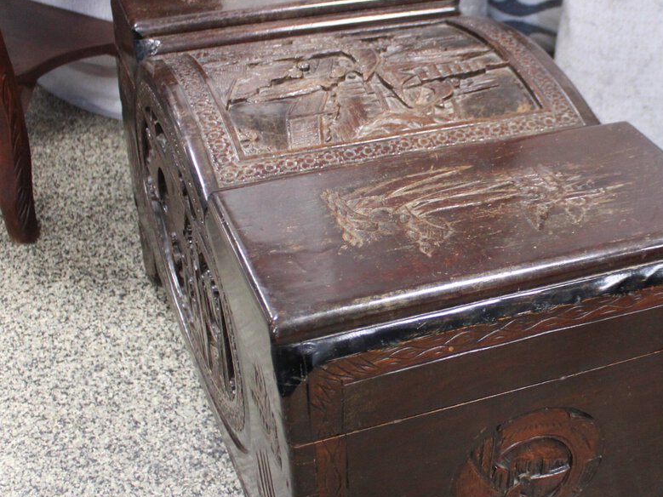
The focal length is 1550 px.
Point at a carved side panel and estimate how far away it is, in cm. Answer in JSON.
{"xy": [189, 262], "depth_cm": 181.7}
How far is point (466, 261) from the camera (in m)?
1.447
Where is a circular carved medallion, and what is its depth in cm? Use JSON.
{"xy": [527, 471], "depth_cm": 156.2}
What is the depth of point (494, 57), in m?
1.859
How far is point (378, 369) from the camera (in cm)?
141.6
